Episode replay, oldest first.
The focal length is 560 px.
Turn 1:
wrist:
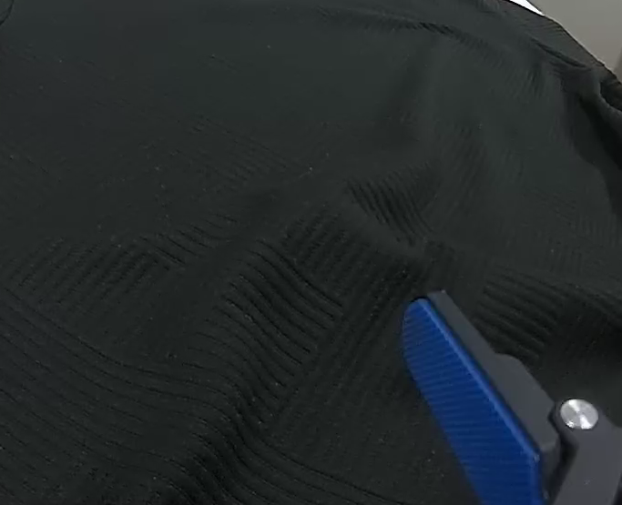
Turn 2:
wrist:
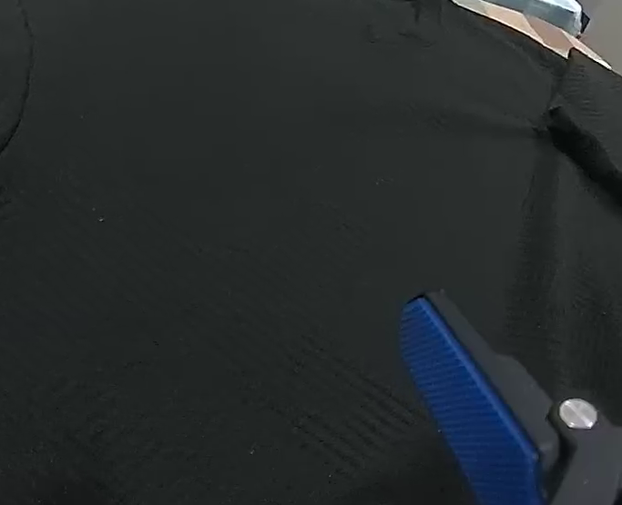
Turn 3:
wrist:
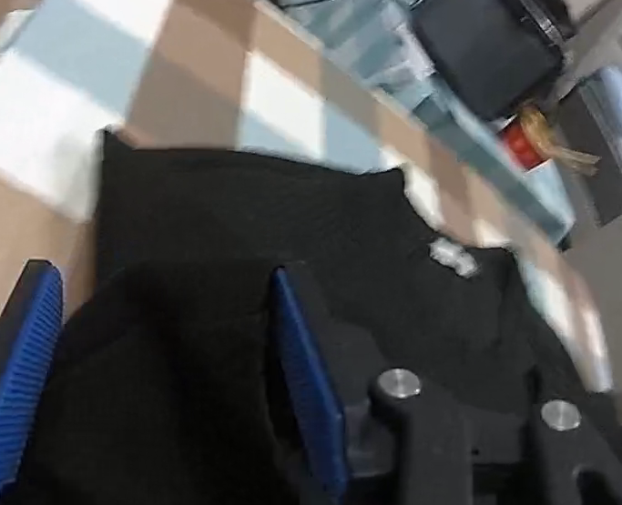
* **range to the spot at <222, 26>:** 0.36 meters.
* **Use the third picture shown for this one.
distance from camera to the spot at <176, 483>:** 0.18 meters.
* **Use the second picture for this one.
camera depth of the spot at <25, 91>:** 0.25 meters.
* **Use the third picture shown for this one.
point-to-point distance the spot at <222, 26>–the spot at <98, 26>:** 0.11 meters.
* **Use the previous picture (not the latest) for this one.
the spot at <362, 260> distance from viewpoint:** 0.28 meters.
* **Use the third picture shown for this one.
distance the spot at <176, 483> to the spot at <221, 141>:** 0.19 meters.
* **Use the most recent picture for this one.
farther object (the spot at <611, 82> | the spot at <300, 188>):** The spot at <611, 82>.
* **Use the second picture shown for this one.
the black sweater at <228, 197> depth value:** 0.27 meters.
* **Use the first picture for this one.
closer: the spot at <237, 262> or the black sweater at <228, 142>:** The spot at <237, 262>.
